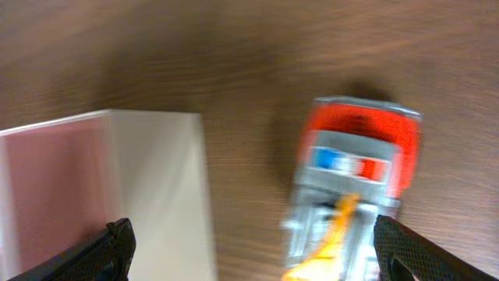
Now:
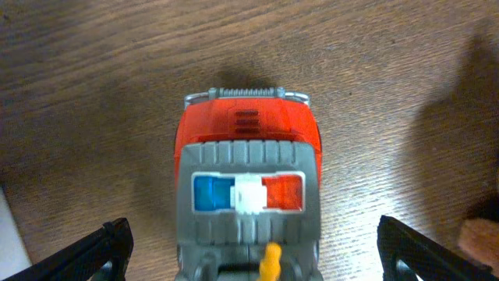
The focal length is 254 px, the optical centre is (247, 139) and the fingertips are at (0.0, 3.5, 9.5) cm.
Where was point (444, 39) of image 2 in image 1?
out of view
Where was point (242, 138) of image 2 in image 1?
[352, 133]
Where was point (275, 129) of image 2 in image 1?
[378, 132]
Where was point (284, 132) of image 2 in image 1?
[384, 135]
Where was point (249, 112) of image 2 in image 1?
[363, 118]
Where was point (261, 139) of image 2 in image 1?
[365, 136]
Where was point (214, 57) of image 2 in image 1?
[349, 70]
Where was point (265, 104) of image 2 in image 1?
[376, 114]
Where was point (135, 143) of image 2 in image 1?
[279, 122]
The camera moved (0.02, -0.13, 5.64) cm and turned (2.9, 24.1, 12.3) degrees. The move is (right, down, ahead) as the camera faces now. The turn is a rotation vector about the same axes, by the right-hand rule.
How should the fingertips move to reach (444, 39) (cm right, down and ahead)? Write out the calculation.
Match in image 1: out of view, so can't triangulate
Depth ≈ 13.4 cm
Right of the camera ≈ 10.6 cm
Down from the camera ≈ -5.4 cm
Offset = (right, down, depth) - fingertips = (10.6, -5.4, 13.4) - (0.0, 3.5, 9.5) = (10.6, -8.9, 3.9) cm
If I closed now, would that point be between the fingertips? no
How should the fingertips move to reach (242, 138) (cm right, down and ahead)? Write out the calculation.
Match in image 1: (352, 133)
Lens distortion: small
Corrected for the turn = (352, 133) rotated by (-2.9, -24.1, -12.3) degrees = (238, 136)
Parallax in x = 238 - 242 = -4 px, too small to triangulate
Depth ≈ 8.1 cm
Right of the camera = (x - centre x) × depth / focal length = (242 - 247) × 8.1 / 254 = -0.2 cm
Down from the camera = (y - centre y) × depth / focal length = (138 - 139) × 8.1 / 254 = 0.0 cm
Offset = (right, down, depth) - fingertips = (-0.2, 0.0, 8.1) - (0.0, 3.5, 9.5) = (-0.2, -3.5, -1.4) cm
If I closed now, would that point be between the fingertips? no
